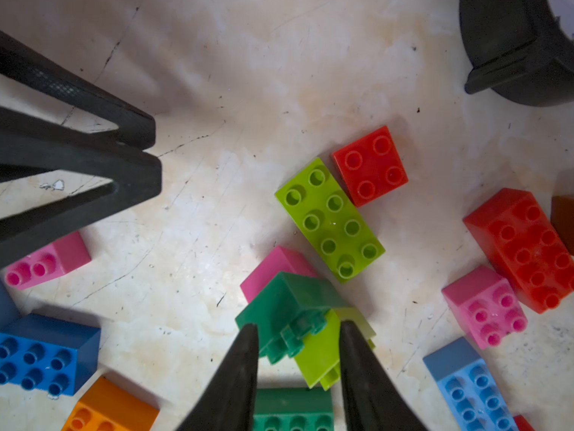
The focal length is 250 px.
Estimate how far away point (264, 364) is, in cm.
17.6
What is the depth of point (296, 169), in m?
0.16
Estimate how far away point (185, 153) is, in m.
0.16
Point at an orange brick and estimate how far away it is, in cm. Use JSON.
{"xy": [108, 409], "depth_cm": 16.5}
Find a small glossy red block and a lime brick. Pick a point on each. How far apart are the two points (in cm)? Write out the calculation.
Small glossy red block: pixel (370, 165), depth ≈ 13.9 cm
Lime brick: pixel (314, 200), depth ≈ 14.0 cm
Offset in the image plane ≈ 3.5 cm
Depth offset = 14.0 − 13.9 = 0.1 cm
Total distance = √(offset in the image plane² + depth offset²) = √(3.5² + 0.1²) = 3.5 cm
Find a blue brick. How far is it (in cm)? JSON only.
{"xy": [48, 349], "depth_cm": 15.4}
